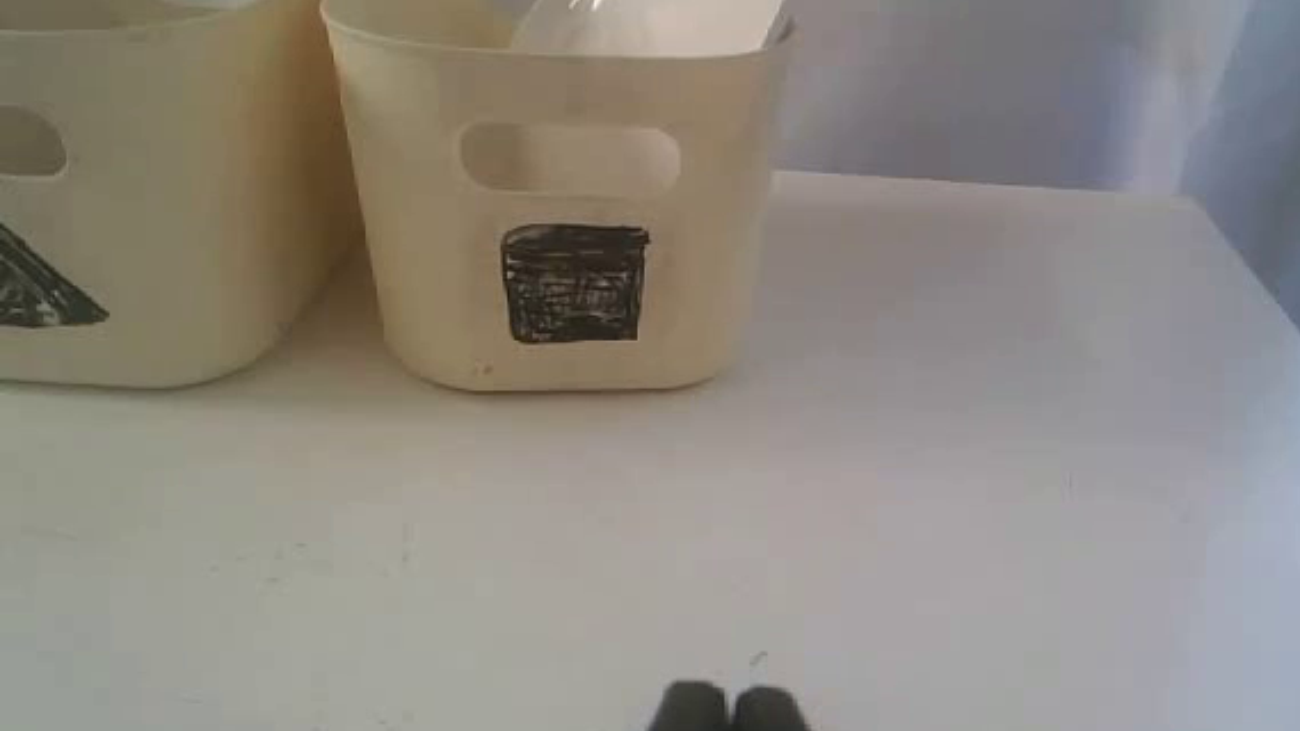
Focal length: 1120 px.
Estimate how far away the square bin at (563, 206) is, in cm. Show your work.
True size ≈ 16.0 cm
Edge pixels: (357, 174), (771, 174)
Apparent size = 771 - 357 = 414 px
Distance from the camera = focal length · true size / apparent size = 1120 · 16.0 / 414 = 43.3 cm
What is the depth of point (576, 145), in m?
0.437
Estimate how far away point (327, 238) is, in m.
0.541
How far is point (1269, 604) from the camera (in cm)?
40.2
